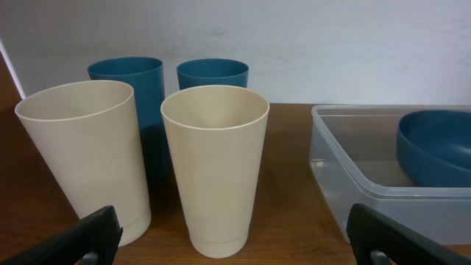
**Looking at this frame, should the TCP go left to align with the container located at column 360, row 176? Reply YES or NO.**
NO

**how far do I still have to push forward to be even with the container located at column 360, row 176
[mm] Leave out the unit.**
126

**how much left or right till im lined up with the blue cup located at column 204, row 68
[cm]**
left 4.3

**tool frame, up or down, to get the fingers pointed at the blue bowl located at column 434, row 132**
down

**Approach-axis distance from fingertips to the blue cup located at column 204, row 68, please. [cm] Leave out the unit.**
26.4

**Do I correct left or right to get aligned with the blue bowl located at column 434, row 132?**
right

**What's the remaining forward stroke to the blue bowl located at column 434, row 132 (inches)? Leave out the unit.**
10.4

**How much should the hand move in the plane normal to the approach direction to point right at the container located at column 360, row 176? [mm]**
right 126 and down 72

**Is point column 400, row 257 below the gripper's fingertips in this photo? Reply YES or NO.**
YES

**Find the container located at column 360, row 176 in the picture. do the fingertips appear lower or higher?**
lower

